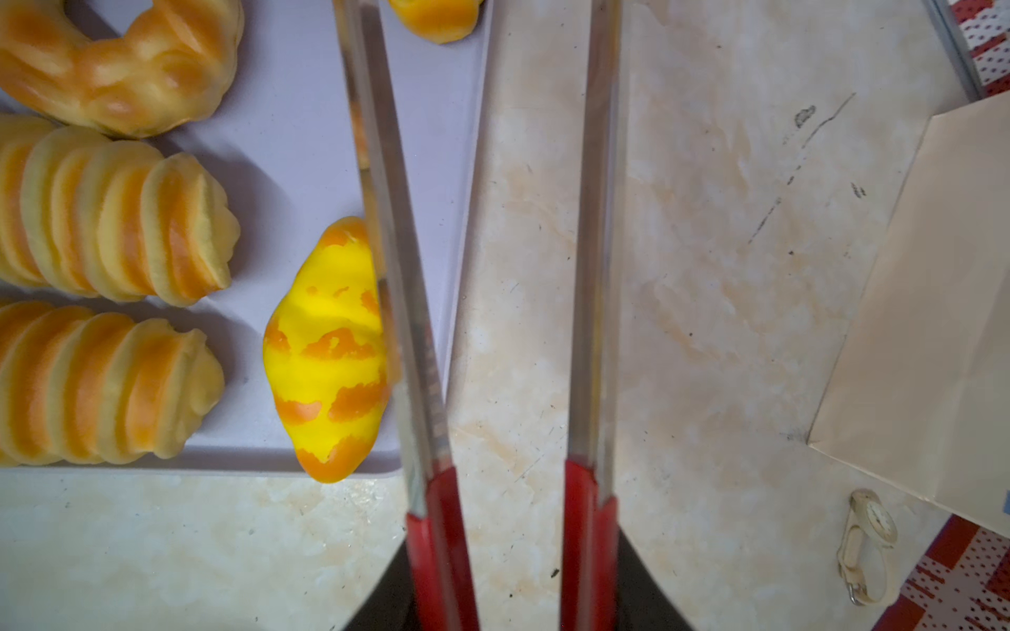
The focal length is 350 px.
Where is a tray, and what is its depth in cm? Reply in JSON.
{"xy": [275, 145], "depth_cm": 18.8}
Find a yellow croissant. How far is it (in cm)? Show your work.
Position in the image: (117, 220)
Endpoints: (100, 294), (125, 140)
Apparent size = √((125 − 100)² + (294 − 140)²) = 156 px
True size ≈ 6.2 cm
Depth = focal length × true size ÷ apparent size = 350 × 6.2 ÷ 156 = 13.9 cm
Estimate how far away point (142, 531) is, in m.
0.190
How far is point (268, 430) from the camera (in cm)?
19.7
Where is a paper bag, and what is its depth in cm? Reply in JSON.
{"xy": [913, 415], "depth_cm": 23.1}
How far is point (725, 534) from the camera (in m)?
0.278
